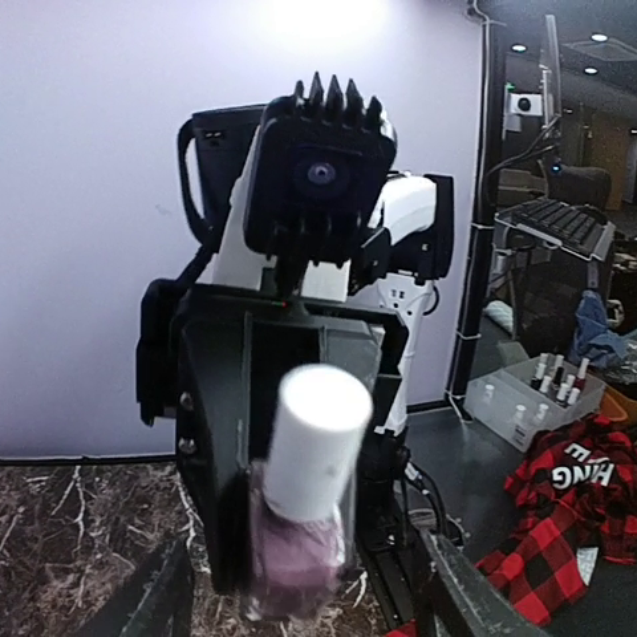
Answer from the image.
The physical width of the white cylindrical cap at (323, 417) comes out to 1.6cm.
Seen from the camera, the white cylindrical cap at (323, 417) lies at a depth of 7.4cm.
